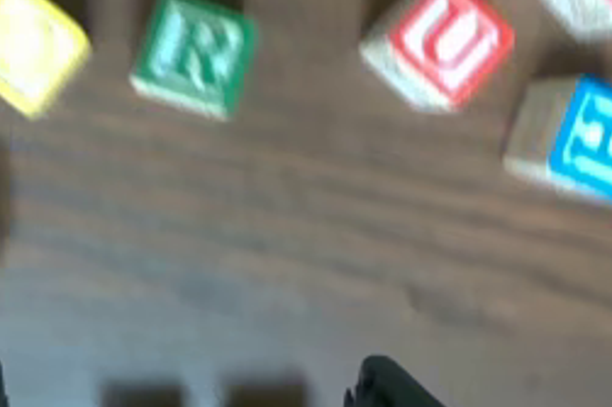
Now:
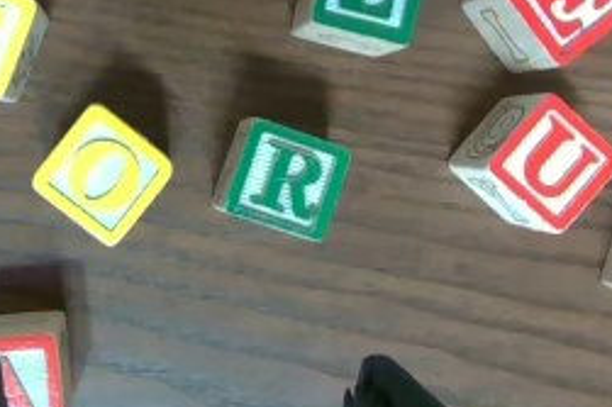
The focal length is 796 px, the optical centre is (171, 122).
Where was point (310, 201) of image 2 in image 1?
[218, 70]
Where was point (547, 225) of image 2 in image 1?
[443, 98]
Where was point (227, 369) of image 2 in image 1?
[146, 241]
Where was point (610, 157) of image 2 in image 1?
[503, 33]
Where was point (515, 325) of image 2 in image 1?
[420, 202]
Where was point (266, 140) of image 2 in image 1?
[177, 9]
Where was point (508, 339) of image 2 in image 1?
[413, 216]
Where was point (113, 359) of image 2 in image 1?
[37, 231]
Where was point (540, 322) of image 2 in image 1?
[443, 200]
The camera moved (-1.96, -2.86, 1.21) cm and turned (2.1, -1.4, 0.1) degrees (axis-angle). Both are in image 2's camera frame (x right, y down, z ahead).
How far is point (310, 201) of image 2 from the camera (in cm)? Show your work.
In image 1: (218, 70)
Lens distortion: small
Corrected for the turn = (218, 70) rotated by (-2.1, 1.4, -0.1) degrees = (237, 99)
Shift in y = 99 - 201 = -102 px
Pixels from centre = 99 - 122 = -23 px
Depth = (focal length · move down - pixels from centre · move ahead) / shift = (796 · (-2.86) - (-23) · 1.21) / (-102) = (-2276.56 - (-27.83)) / (-102) = -2248.73 / (-102) = 22.0 cm
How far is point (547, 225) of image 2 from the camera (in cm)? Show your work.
In image 1: (443, 98)
Lens distortion: small
Corrected for the turn = (443, 98) rotated by (-2.1, 1.4, -0.1) degrees = (465, 127)
Shift in y = 127 - 225 = -98 px
Pixels from centre = 127 - 122 = 5 px
Depth = (focal length · move down - pixels from centre · move ahead) / shift = (796 · (-2.86) - 5 · 1.21) / (-98) = (-2276.56 - 6.05) / (-98) = -2282.61 / (-98) = 23.3 cm
